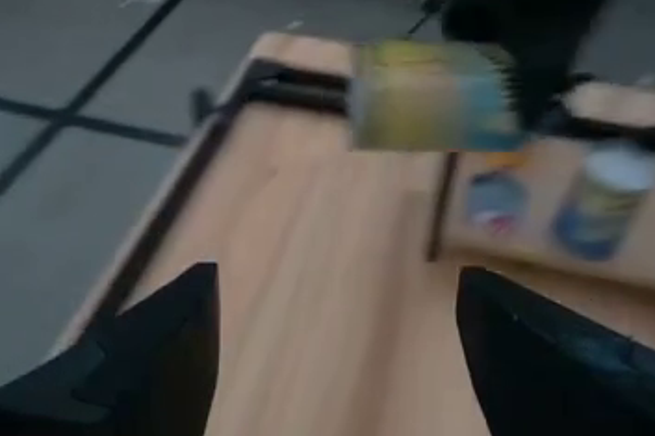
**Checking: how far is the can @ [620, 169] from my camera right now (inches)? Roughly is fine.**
22 in

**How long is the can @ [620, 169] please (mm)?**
117 mm

